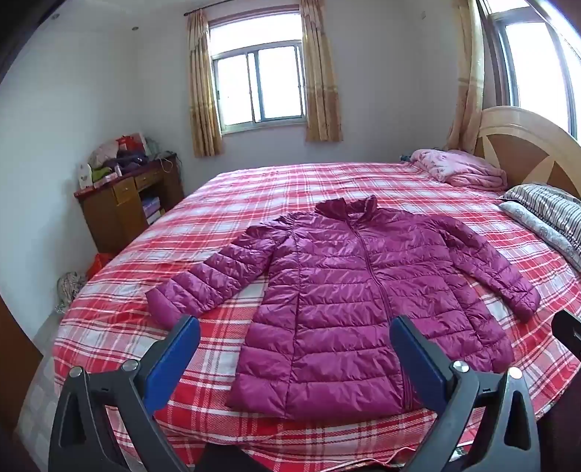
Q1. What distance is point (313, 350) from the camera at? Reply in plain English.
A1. In this image, the depth of point (313, 350) is roughly 285 mm.

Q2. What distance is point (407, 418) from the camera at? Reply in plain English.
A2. In this image, the depth of point (407, 418) is roughly 193 mm.

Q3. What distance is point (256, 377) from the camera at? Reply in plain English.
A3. In this image, the depth of point (256, 377) is roughly 255 mm.

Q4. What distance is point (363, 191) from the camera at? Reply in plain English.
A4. In this image, the depth of point (363, 191) is roughly 903 mm.

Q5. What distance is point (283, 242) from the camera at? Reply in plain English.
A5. In this image, the depth of point (283, 242) is roughly 523 mm.

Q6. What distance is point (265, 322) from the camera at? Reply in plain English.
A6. In this image, the depth of point (265, 322) is roughly 333 mm.

